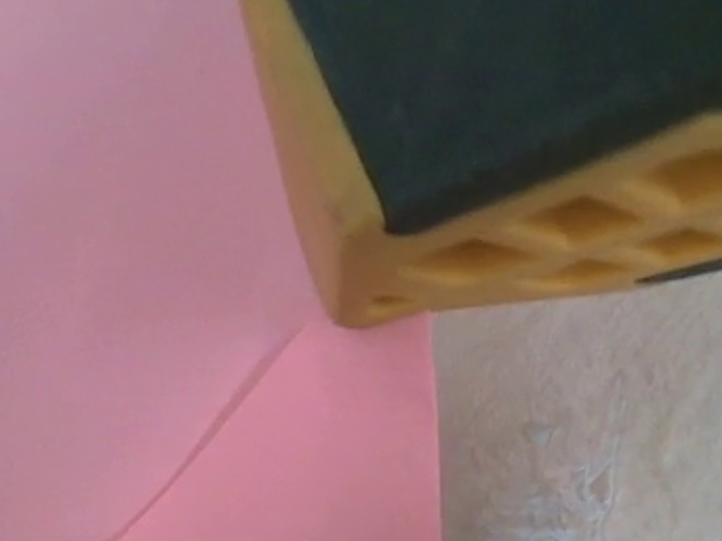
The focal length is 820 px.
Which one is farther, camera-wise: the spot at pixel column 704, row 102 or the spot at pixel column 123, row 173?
the spot at pixel column 123, row 173
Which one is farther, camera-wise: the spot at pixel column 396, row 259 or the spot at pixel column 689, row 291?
the spot at pixel column 689, row 291
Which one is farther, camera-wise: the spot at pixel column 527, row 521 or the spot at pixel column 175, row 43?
the spot at pixel column 175, row 43
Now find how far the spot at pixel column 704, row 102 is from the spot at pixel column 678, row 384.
4.8 inches
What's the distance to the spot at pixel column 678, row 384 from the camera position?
6.1 inches
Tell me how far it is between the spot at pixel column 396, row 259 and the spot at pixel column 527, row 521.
3.8 inches
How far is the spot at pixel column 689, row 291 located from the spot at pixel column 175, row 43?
4.8 inches
